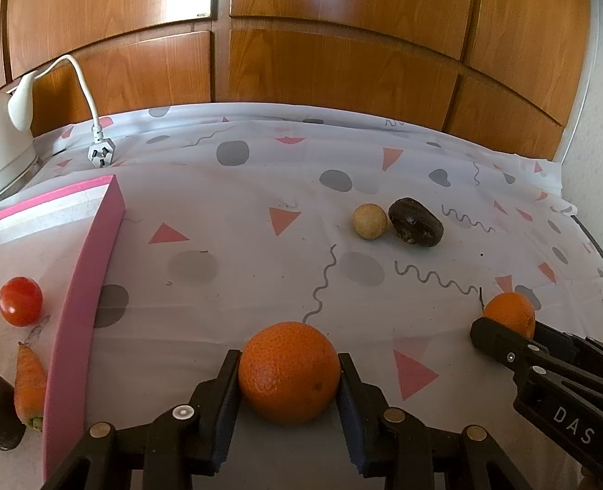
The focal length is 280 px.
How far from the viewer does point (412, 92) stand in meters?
0.39

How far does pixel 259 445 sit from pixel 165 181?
210 millimetres

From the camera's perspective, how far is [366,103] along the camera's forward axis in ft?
1.31

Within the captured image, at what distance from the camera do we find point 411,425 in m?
0.06

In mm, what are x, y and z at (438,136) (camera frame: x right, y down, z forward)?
(231, -191, 418)

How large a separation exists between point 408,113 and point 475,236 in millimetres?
278

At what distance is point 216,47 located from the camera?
0.32 meters

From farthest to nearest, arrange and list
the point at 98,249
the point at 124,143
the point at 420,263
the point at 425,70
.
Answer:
the point at 425,70, the point at 124,143, the point at 420,263, the point at 98,249

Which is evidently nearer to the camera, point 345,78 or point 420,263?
point 420,263

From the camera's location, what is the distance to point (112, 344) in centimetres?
10.6

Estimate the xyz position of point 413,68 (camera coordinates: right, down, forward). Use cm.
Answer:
(17.8, -28.6, 36.2)

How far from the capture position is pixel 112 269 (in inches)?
5.57

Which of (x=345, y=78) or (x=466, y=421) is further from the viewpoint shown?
(x=345, y=78)

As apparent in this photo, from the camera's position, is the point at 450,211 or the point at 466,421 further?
the point at 450,211

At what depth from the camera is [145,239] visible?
0.540 ft

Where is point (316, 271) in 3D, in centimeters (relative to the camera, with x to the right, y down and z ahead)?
(0.9, 1.6, 16.6)

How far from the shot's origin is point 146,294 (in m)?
0.13

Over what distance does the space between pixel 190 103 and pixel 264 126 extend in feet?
0.43

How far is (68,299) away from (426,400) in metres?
0.17

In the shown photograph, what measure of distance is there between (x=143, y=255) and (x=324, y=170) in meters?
0.18

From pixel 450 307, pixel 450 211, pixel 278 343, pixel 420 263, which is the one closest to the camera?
pixel 278 343

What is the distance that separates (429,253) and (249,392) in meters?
0.17

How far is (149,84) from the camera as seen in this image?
1.052 feet
